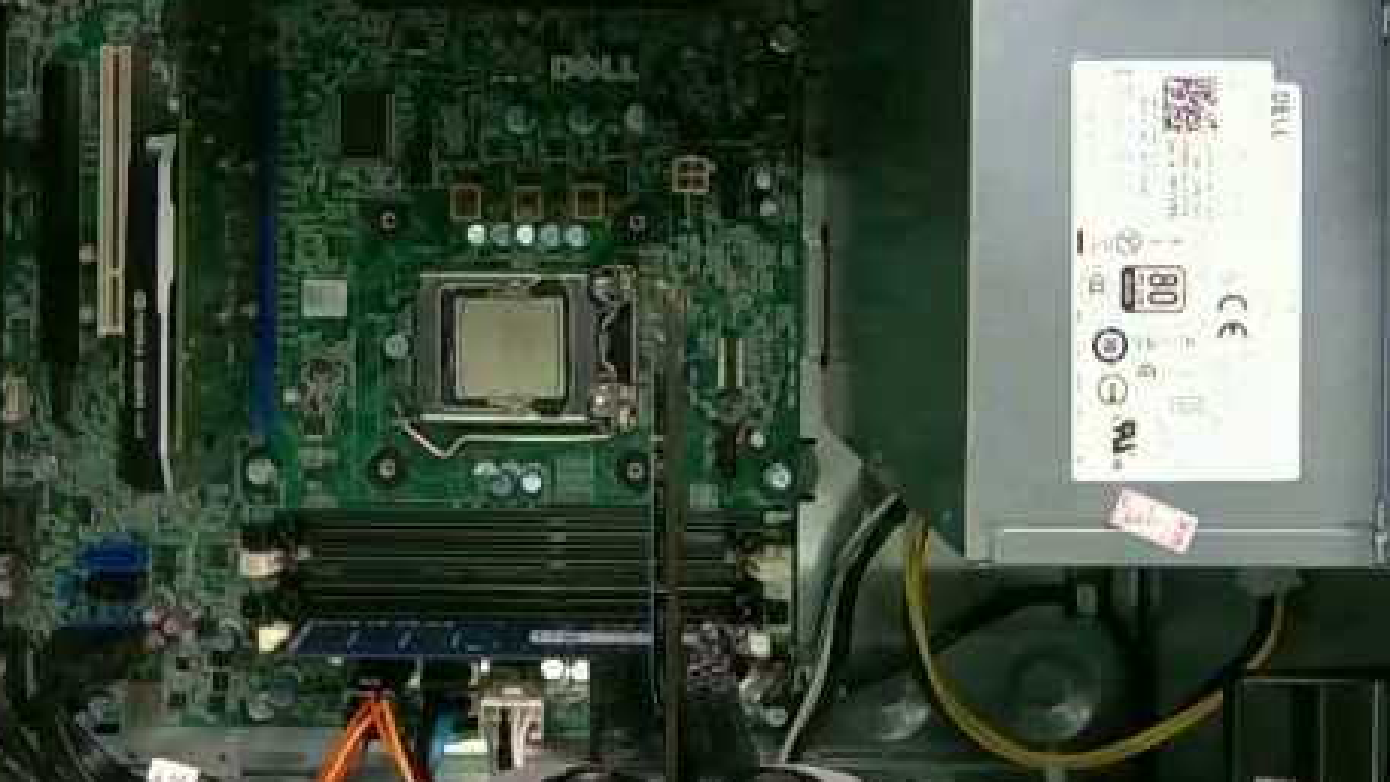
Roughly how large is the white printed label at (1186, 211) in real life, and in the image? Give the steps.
Real size ~ 7.7 cm
Opposite edges: (1186, 62), (1186, 479)
Size in pixels = 479 - 62 = 417 px
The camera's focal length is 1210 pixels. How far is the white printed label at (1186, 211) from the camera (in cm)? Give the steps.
Distance = focal length * real size / size in pixels = 1210 * 7.7 / 417 = 22.3 cm
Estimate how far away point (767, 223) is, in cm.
36.3
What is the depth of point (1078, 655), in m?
0.372
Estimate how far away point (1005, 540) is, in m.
0.222
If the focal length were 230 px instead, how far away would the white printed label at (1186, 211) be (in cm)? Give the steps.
Distance = focal length * real size / size in pixels = 230 * 7.7 / 417 = 4.2 cm
